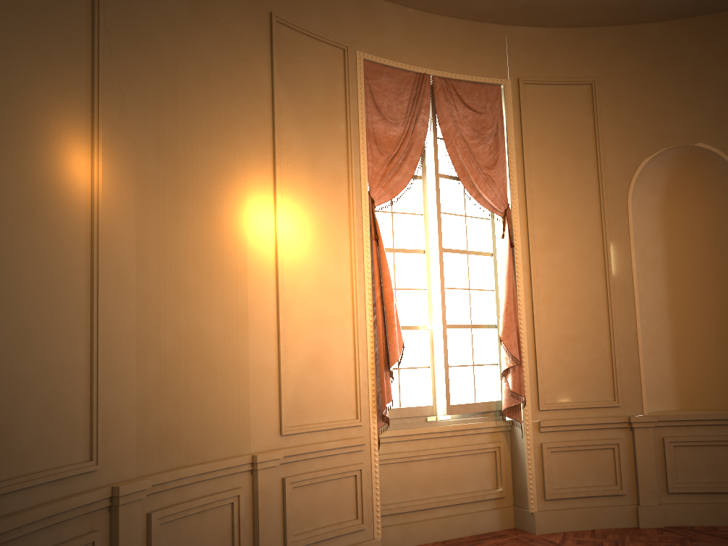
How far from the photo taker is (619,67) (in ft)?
18.3

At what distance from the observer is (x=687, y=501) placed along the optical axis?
4996 millimetres

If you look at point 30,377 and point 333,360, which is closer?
point 30,377

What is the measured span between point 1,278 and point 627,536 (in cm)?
452

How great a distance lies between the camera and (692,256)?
222 inches

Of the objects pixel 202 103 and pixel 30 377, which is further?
pixel 202 103

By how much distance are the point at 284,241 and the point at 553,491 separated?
2.93m

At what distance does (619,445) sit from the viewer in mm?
5088

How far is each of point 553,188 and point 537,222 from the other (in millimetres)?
338

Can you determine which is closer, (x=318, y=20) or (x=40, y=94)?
(x=40, y=94)

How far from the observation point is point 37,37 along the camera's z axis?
9.21 feet

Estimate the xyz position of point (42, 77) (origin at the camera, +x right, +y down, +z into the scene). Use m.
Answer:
(-1.35, -0.82, 2.81)

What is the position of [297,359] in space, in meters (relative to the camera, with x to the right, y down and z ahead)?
(-0.44, 0.57, 4.22)

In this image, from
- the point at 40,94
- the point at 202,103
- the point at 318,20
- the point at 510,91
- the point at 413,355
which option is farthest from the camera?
the point at 510,91

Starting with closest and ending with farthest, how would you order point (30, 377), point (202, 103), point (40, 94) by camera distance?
point (30, 377)
point (40, 94)
point (202, 103)

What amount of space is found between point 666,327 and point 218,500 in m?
4.14

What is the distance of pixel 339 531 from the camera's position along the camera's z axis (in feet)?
13.9

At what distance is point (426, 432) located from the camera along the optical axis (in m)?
4.97

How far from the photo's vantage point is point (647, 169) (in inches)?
220

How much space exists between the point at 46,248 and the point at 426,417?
10.4 feet

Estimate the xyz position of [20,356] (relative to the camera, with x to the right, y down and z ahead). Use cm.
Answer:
(-133, 32, 254)

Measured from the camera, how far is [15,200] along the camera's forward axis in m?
2.59

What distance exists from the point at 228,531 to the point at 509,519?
255 centimetres
